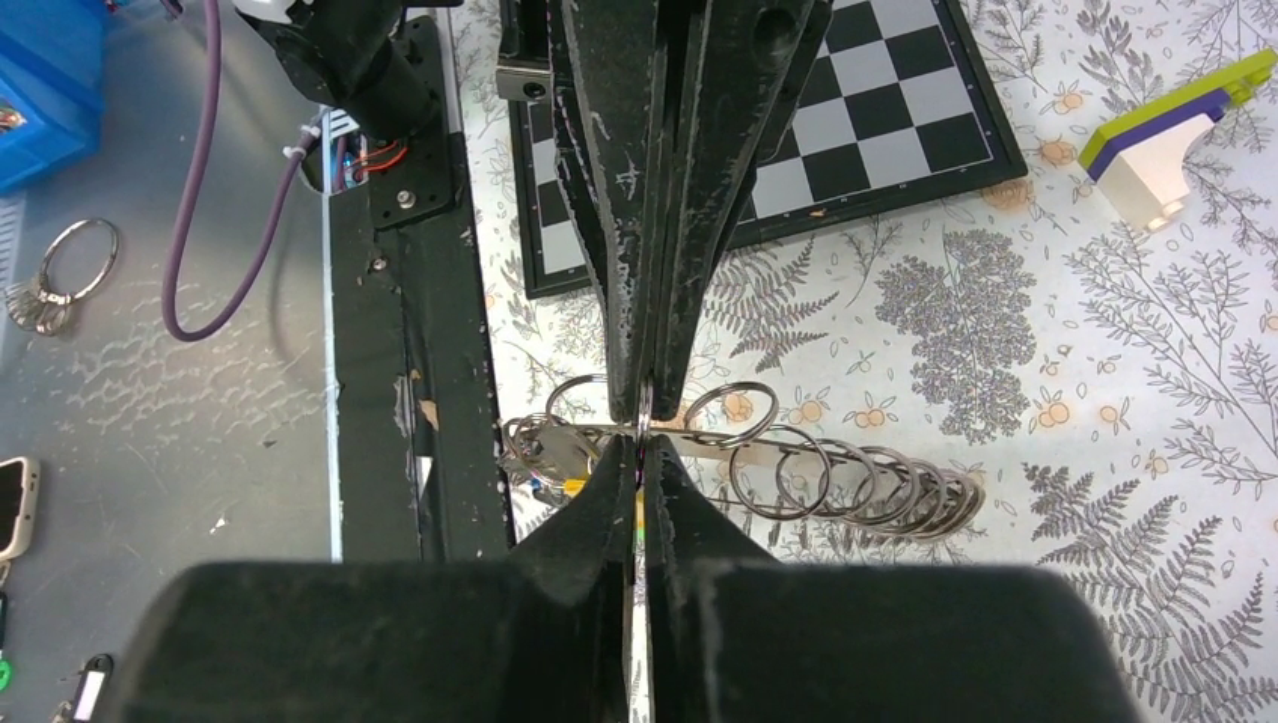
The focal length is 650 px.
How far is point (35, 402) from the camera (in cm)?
55.0
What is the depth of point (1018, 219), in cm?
39.1
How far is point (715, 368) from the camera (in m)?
0.412
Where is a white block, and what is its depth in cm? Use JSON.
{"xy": [1143, 184], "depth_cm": 35.0}
